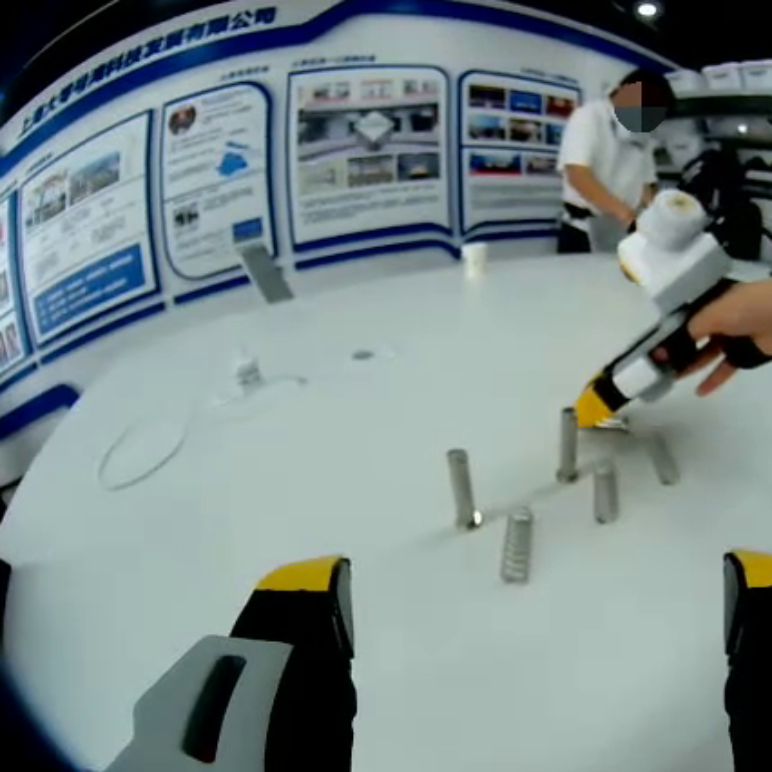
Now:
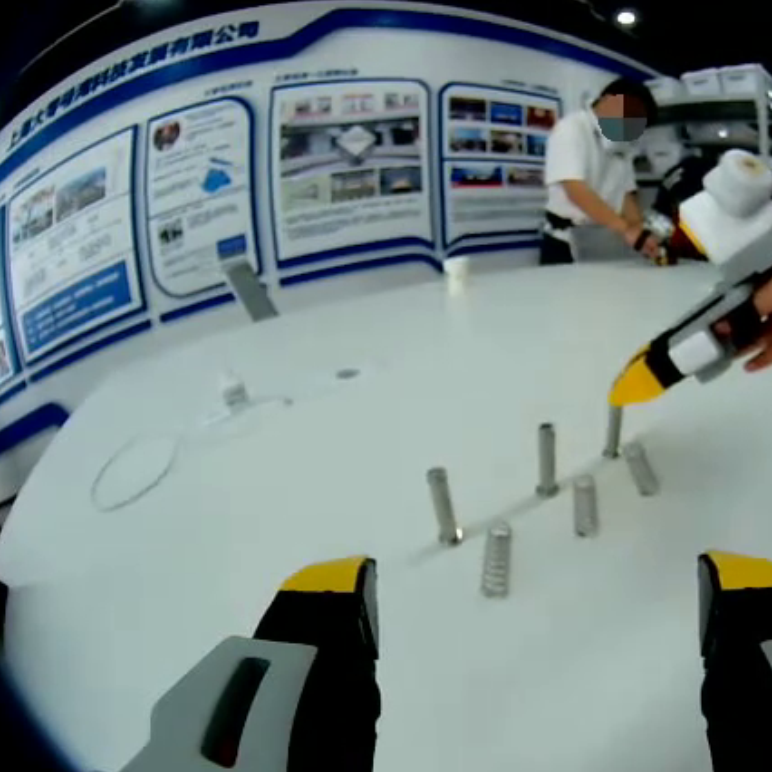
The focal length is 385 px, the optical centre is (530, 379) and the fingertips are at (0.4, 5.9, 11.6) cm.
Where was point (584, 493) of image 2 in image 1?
[604, 480]
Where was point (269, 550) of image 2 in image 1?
[276, 533]
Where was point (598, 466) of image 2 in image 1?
[619, 453]
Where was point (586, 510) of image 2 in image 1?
[606, 497]
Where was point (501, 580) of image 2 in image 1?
[521, 566]
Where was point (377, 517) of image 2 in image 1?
[388, 503]
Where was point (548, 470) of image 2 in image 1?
[569, 455]
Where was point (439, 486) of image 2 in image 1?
[459, 468]
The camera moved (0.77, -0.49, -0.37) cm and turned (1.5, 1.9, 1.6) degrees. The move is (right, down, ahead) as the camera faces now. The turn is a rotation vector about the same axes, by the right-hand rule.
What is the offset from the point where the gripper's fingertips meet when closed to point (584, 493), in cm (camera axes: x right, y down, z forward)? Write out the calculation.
Same point in image 1: (604, 480)
Lens distortion: too large to triangulate
Estimated depth ≈ 27.3 cm
Right of the camera ≈ 4.0 cm
Down from the camera ≈ 8.4 cm
Offset = (right, down, depth) - fingertips = (4.0, 8.4, 27.3) - (0.4, 5.9, 11.6) = (3.6, 2.5, 15.7) cm
Would closing now pinch that exact spot? no
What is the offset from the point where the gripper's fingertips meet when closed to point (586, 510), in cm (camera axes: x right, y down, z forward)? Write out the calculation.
Same point in image 1: (606, 497)
Lens distortion: too large to triangulate
Estimated depth ≈ 25.7 cm
Right of the camera ≈ 3.9 cm
Down from the camera ≈ 9.1 cm
Offset = (right, down, depth) - fingertips = (3.9, 9.1, 25.7) - (0.4, 5.9, 11.6) = (3.5, 3.2, 14.1) cm
Would closing now pinch that exact spot? no
